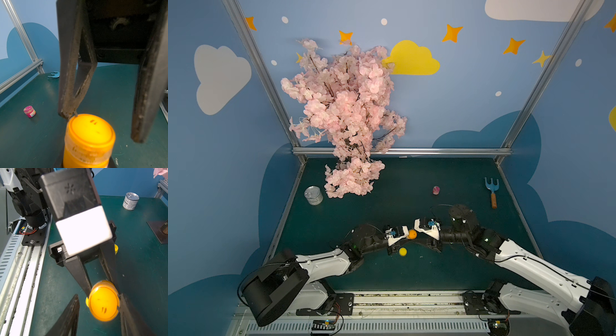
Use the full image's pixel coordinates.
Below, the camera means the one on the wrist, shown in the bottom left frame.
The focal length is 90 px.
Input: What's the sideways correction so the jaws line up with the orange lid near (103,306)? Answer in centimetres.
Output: For the fingers to line up with the orange lid near (103,306), the hand should shift 0.6 centimetres right.
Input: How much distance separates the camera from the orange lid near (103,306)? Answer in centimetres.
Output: From the viewpoint of this photo, the orange lid near (103,306) is 10.0 centimetres away.
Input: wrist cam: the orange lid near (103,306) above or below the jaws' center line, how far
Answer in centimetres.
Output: To bring the jaws onto the orange lid near (103,306) vertically in the wrist view, the gripper should travel 0.9 centimetres down.
